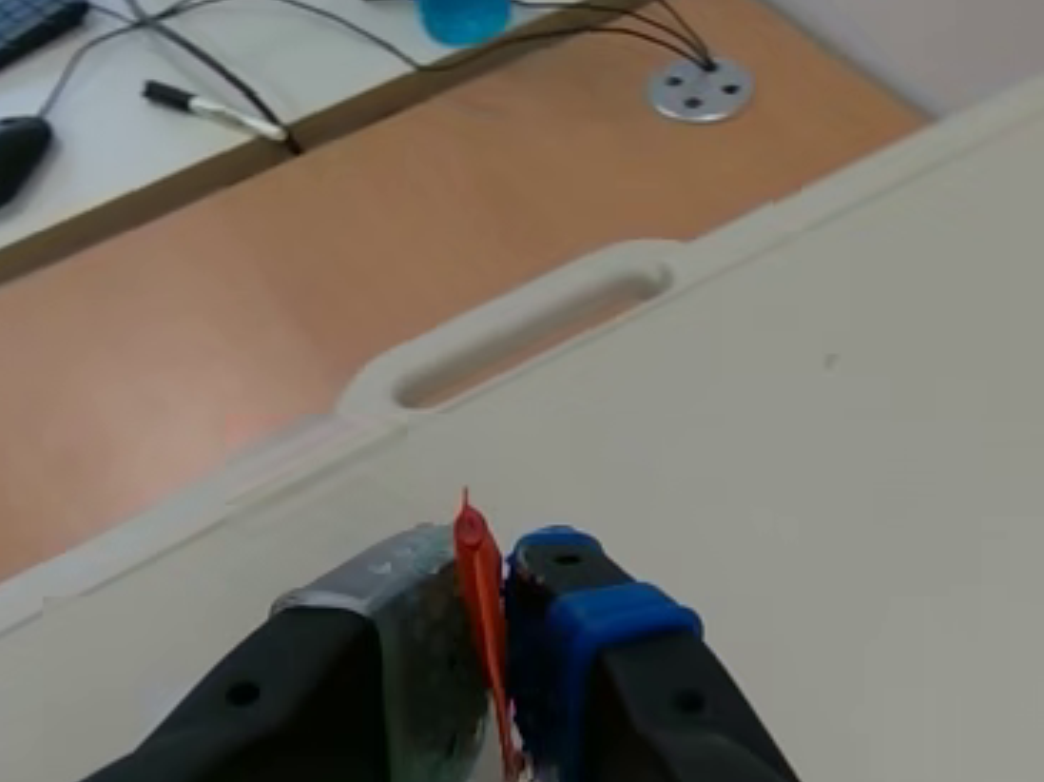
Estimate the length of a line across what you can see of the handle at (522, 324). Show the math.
True size ≈ 12.8 cm
Edge pixels: (341, 416), (680, 246)
Apparent size = √((680 - 341)² + (416 - 246)²) = 379 px
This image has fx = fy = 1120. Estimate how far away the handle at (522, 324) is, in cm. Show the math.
Distance from the camera = focal length × true size / apparent size = 1120 × 12.8 / 379 = 37.8 cm
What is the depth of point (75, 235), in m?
0.757
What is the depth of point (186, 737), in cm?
8.3
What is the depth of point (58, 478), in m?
0.642
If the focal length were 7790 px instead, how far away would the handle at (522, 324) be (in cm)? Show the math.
Distance from the camera = focal length × true size / apparent size = 7790 × 12.8 / 379 = 263.1 cm
